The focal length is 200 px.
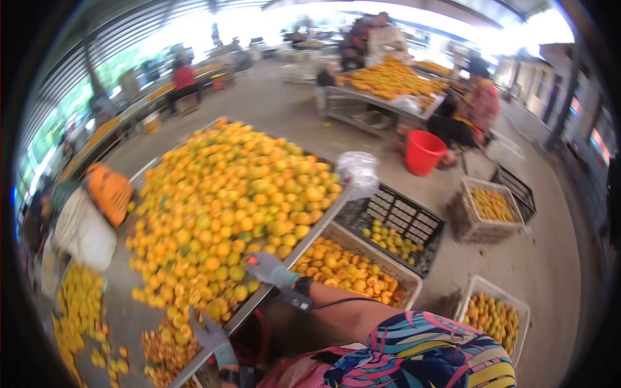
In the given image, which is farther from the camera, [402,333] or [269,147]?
[269,147]

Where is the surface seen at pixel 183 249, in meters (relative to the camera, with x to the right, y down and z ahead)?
(-0.440, 0.159, 0.523)

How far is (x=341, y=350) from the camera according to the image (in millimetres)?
364

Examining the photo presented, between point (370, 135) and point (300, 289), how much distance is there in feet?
5.331

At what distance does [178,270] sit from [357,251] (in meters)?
0.696

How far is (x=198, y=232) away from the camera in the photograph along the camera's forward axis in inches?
21.66

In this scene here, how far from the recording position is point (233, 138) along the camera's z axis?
83.4 cm

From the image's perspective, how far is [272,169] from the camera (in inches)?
28.97

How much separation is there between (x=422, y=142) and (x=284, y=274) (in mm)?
1284

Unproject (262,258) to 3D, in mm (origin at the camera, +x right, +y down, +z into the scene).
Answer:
(-142, 144, 470)

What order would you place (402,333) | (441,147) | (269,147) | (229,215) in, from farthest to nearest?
(441,147)
(269,147)
(229,215)
(402,333)

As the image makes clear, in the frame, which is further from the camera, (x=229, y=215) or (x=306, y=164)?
(x=306, y=164)

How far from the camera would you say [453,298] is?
70.2 cm

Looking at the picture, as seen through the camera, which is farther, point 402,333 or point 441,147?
point 441,147

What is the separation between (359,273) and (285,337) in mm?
372

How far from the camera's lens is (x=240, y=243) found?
574mm

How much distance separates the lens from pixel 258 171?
28.10 inches

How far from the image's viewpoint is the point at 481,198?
979 mm

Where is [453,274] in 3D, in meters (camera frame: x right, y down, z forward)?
(0.797, 0.436, 0.922)

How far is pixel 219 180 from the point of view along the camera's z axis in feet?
2.360

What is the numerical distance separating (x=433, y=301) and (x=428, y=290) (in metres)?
0.085

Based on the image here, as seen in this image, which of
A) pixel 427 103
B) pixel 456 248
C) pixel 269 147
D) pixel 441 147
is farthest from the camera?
pixel 427 103

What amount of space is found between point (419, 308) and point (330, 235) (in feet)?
1.982
